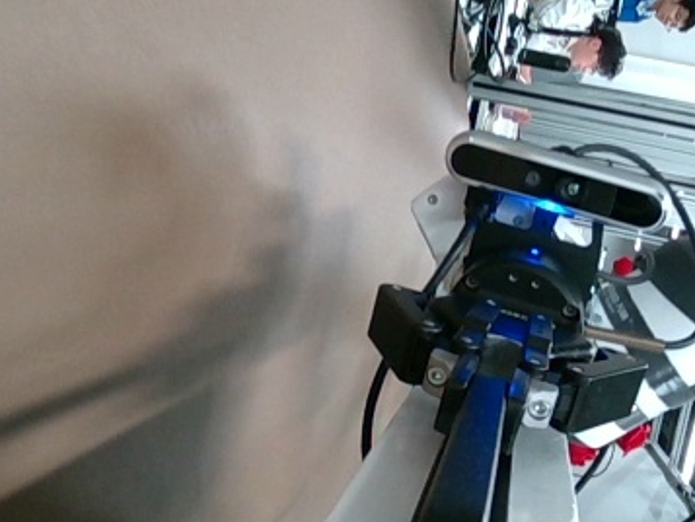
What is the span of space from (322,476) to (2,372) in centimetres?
58.5

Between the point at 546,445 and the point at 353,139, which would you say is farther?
the point at 353,139

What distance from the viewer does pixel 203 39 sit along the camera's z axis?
1.102 ft

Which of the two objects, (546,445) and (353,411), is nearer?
(546,445)

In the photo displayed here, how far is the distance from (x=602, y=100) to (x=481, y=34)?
0.25 meters

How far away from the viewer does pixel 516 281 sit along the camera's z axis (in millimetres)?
360

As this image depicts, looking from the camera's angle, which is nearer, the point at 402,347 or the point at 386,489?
the point at 386,489

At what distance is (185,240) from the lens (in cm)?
35.9

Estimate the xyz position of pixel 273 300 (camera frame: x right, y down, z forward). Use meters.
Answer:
(-0.048, 0.027, 0.510)

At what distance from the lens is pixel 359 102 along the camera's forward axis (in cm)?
62.9

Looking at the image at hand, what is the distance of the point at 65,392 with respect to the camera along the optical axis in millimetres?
285

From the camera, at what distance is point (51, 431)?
11.08 inches

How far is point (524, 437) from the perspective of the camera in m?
0.30

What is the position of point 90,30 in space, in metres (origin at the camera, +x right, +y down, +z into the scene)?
(-0.083, -0.075, 0.256)

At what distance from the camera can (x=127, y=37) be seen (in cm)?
27.9

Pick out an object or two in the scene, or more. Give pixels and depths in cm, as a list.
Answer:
- bar [470, 474]: 18.4 cm

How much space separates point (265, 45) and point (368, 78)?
249 millimetres

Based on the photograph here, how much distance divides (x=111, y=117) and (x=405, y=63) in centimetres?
54.8
